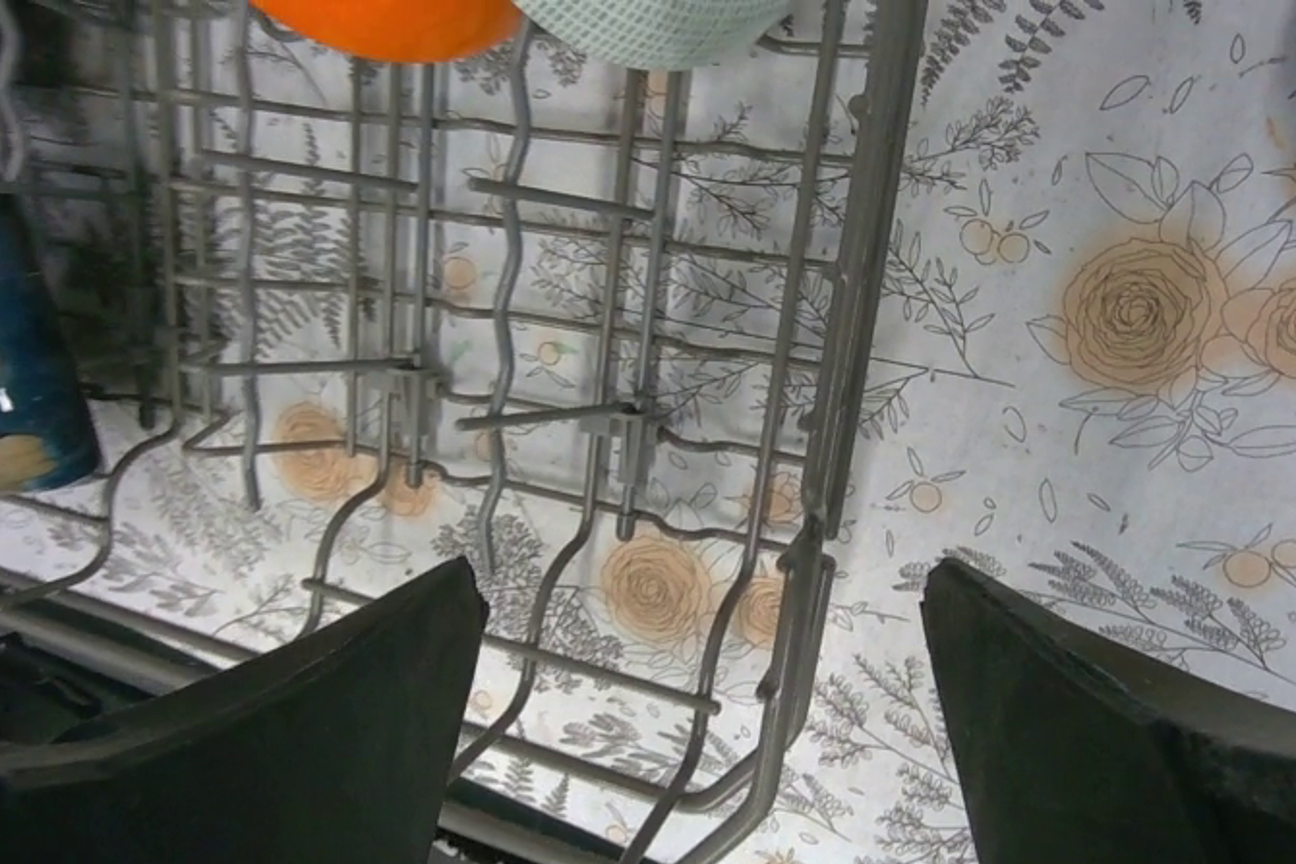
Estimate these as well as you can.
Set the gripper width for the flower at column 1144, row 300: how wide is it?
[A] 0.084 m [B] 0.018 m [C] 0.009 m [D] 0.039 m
[D] 0.039 m
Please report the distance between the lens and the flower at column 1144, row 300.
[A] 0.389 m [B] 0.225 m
[B] 0.225 m
